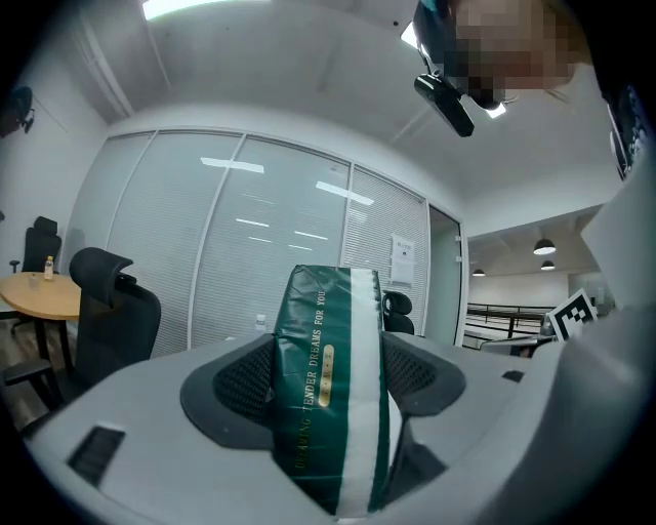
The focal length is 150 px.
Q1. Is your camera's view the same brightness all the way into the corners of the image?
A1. No, the corners are dark, as in a wide fisheye view.

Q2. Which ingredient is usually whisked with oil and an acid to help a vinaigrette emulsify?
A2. Mustard

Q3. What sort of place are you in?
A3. You appear to be in an office with glass partitions and blinds.

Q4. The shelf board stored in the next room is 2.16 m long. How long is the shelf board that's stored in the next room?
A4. 2.16 m

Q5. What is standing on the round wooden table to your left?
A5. A small bottle

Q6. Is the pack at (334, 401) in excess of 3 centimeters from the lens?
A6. yes

